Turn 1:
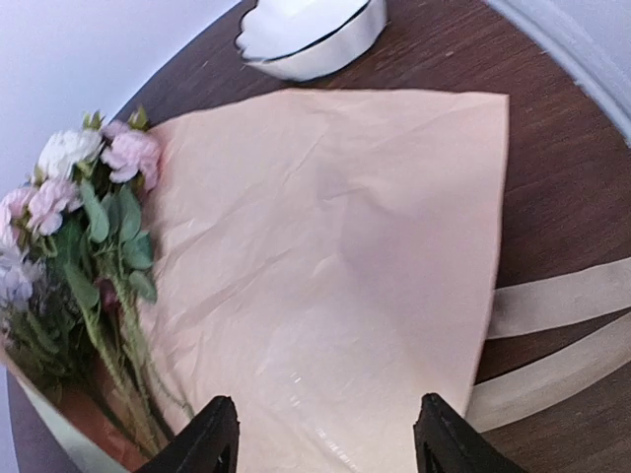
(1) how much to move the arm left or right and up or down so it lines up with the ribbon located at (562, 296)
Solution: Right: 120 mm, then up: 4 mm
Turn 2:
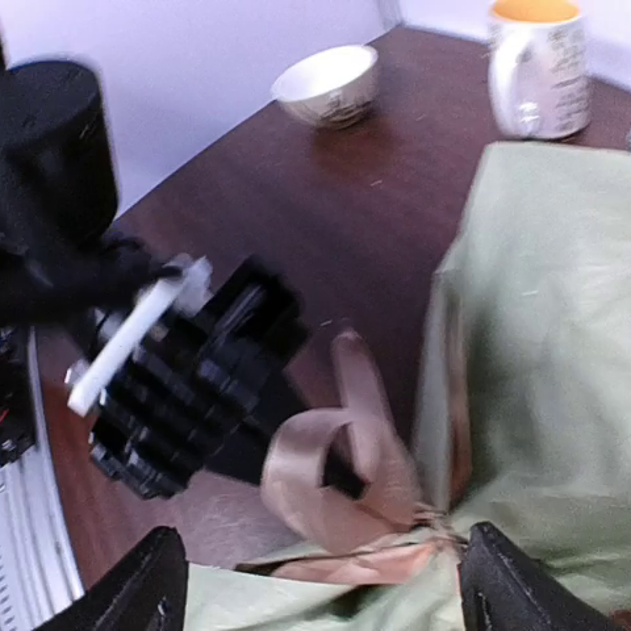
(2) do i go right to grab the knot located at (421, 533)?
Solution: Yes
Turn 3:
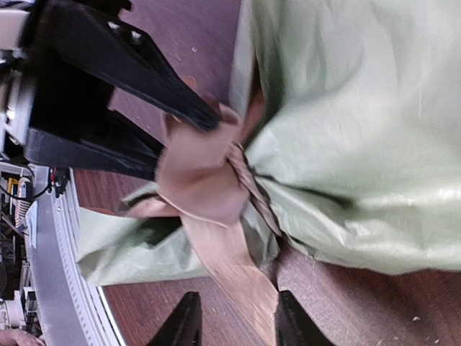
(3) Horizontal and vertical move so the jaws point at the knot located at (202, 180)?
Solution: Left: 15 mm, then up: 42 mm
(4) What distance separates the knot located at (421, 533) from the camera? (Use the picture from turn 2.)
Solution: 189 mm
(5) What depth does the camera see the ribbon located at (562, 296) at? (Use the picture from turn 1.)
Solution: 135 mm
